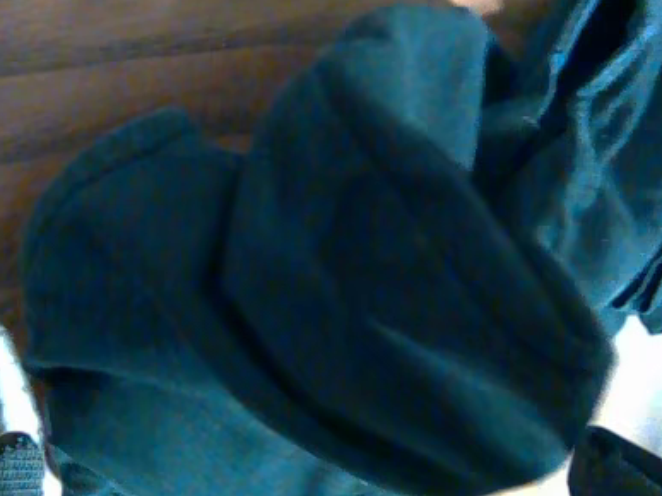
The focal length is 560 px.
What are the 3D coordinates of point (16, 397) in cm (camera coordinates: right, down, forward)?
(-5.8, 2.7, 9.7)

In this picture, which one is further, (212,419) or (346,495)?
(346,495)

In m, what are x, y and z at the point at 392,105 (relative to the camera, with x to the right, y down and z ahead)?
(0.010, -0.023, 0.093)

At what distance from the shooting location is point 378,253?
0.271 ft

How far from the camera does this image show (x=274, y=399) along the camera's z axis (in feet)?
0.27

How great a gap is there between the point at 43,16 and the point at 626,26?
0.534ft

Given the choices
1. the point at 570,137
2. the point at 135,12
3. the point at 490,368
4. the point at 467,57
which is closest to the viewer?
the point at 490,368

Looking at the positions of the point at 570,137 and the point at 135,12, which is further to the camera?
the point at 570,137

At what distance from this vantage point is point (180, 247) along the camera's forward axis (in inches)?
3.43

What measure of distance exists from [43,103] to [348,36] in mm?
56

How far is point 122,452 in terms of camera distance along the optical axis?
0.313 ft

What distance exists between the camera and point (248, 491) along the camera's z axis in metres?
0.11

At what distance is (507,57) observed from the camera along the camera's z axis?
171 mm

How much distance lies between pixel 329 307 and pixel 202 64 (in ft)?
0.20

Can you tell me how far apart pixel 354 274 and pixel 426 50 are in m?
0.06

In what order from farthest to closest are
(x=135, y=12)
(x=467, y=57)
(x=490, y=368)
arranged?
1. (x=467, y=57)
2. (x=135, y=12)
3. (x=490, y=368)

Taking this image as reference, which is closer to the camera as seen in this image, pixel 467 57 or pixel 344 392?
pixel 344 392

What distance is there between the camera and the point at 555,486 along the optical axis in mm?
292

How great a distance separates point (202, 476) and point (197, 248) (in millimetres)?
44

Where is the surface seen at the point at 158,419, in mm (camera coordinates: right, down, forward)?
(-30, 30, 95)

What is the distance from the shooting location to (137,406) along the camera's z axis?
0.308ft

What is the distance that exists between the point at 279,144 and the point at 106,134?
0.04 metres

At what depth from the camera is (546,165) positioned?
0.488 feet
